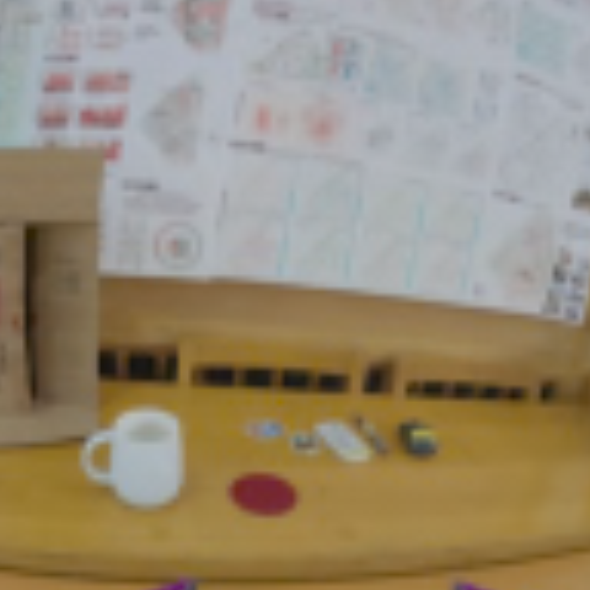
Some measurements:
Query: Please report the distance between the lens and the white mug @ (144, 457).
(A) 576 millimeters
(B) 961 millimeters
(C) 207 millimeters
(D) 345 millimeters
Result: (A) 576 millimeters
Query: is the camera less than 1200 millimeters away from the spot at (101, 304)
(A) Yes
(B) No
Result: (A) Yes
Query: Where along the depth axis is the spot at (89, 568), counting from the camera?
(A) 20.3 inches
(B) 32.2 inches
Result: (A) 20.3 inches
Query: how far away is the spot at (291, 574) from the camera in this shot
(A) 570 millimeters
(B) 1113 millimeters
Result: (A) 570 millimeters
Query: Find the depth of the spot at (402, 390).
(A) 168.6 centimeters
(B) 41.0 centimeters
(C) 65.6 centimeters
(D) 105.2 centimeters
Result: (D) 105.2 centimeters
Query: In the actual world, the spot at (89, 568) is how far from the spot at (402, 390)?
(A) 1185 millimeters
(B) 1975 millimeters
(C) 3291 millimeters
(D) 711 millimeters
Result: (D) 711 millimeters
